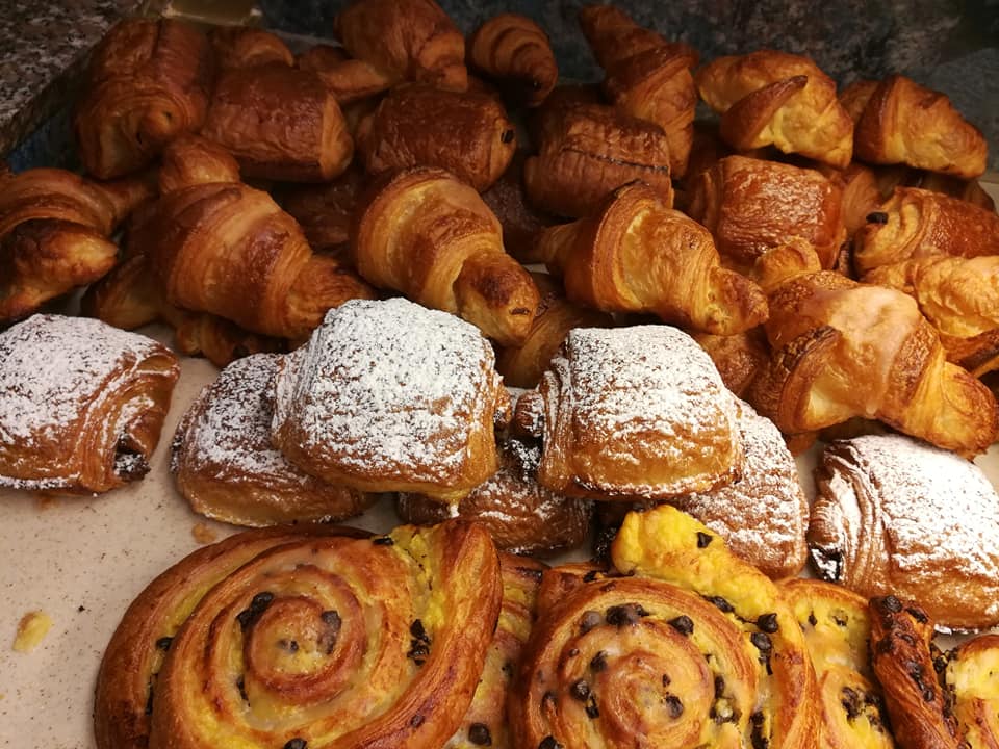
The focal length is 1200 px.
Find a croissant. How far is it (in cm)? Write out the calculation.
Location: (241, 259)
Endpoints: (146, 220), (370, 296)
Span in the image = sqrt((370 - 146)^2 + (296 - 220)^2) = 237 px
Real span: about 11.6 cm
Depth = focal length * real span / span in the image = 1200 * 11.6 / 237 = 58.7 cm
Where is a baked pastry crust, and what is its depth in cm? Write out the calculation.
Location: (392, 401)
Endpoints: (276, 388), (507, 415)
Span in the image = sqrt((507 - 276)^2 + (415 - 388)^2) = 233 px
Real span: about 10.0 cm
Depth = focal length * real span / span in the image = 1200 * 10.0 / 233 = 51.5 cm
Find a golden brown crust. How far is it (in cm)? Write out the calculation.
Location: (651, 264)
Endpoints: (547, 229), (766, 310)
Span in the image = sqrt((766 - 547)^2 + (310 - 229)^2) = 233 px
Real span: about 11.4 cm
Depth = focal length * real span / span in the image = 1200 * 11.4 / 233 = 58.7 cm
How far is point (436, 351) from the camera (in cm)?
52.3
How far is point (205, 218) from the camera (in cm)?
57.5
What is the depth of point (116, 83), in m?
0.616
